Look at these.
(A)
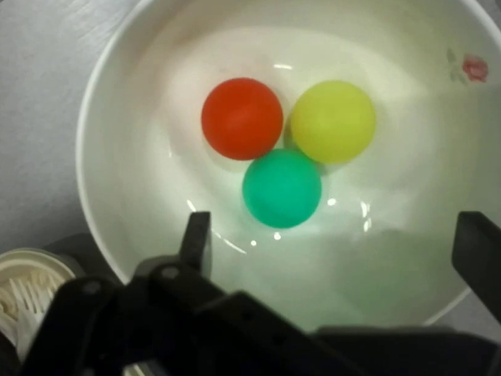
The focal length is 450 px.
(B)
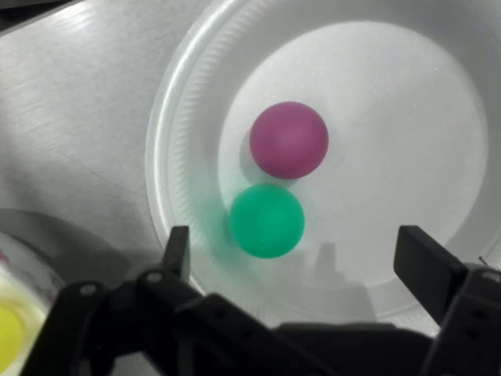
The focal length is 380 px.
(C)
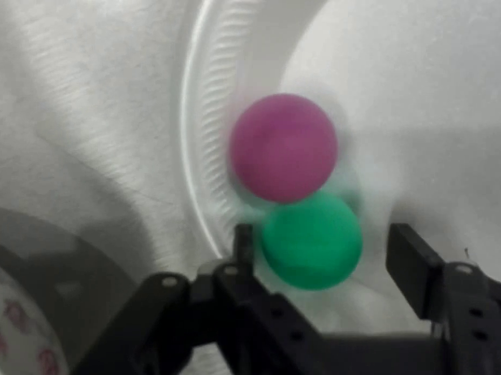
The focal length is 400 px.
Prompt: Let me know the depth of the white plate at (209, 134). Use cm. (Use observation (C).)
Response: About 16.4 centimeters

